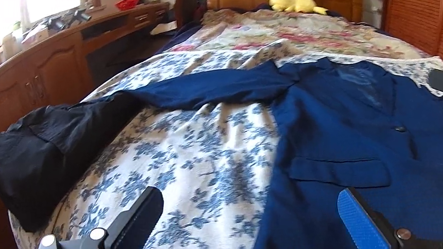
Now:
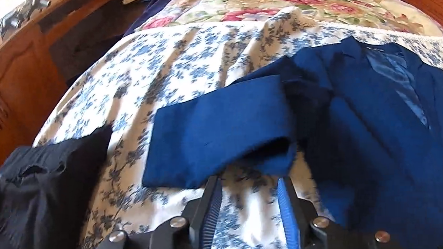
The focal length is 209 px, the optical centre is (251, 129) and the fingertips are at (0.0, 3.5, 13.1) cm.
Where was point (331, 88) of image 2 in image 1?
[298, 80]
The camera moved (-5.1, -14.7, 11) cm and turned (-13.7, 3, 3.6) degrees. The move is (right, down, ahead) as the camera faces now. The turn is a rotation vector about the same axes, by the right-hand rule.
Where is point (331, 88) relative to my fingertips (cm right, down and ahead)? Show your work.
Same point in image 1: (298, 80)
Lens distortion: small
Corrected for the turn = (298, 80) rotated by (13.7, -3, -3.6) degrees = (285, 21)
Disparity in y = 21 - 88 = -67 px
Pixels from centre = 21 - 129 = -108 px
Depth = (focal length · move down - pixels from centre · move ahead) / disparity = (209 · (-14.7) - (-108) · 11) / (-67) = (-3072.3 - (-1188)) / (-67) = -1884.3 / (-67) = 28.1 cm
Right of the camera ≈ 11.6 cm
Down from the camera ≈ -5.9 cm
Offset = (right, down, depth) - fingertips = (11.6, -5.9, 28.1) - (0.0, 3.5, 13.1) = (11.6, -9.4, 15.0) cm
Between the fingers? no
